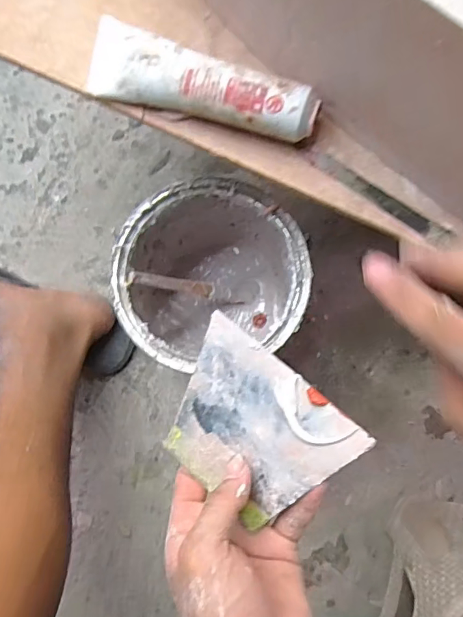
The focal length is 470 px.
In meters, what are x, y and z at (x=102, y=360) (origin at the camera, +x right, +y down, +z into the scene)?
(-0.155, 0.063, 0.571)

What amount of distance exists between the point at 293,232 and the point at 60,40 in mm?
233

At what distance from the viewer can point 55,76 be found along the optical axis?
1.180 feet

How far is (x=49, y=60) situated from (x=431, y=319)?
1.090ft

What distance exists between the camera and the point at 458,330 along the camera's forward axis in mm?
214

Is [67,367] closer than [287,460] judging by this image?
No

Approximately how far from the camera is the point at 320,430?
10.58 inches

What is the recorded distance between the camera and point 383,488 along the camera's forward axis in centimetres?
56.4

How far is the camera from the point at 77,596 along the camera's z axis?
57.0 centimetres

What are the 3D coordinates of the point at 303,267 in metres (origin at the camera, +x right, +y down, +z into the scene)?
(0.059, -0.034, 0.393)

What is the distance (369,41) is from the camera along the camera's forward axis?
9.73 inches

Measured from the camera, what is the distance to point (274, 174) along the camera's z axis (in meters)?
0.339

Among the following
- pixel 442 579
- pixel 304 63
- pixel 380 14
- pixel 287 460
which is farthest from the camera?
pixel 442 579

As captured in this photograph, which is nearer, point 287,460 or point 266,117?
point 287,460

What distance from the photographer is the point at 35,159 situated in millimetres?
631

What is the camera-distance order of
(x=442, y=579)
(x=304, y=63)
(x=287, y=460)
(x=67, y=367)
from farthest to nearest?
(x=67, y=367)
(x=442, y=579)
(x=304, y=63)
(x=287, y=460)

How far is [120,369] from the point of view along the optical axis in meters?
0.584

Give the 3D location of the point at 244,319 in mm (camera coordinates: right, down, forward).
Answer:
(15, 13, 552)

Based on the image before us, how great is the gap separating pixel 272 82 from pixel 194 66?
0.177ft

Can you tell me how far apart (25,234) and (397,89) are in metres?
0.511

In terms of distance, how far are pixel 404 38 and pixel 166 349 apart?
268 mm

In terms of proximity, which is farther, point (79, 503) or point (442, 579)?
point (79, 503)

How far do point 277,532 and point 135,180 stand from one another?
47.0 centimetres
